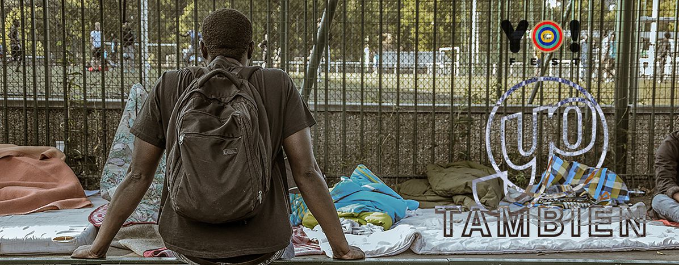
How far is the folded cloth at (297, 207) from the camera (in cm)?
508.6
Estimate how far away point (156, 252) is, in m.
4.199
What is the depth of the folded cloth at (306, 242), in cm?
460.9
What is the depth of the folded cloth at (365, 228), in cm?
484.8
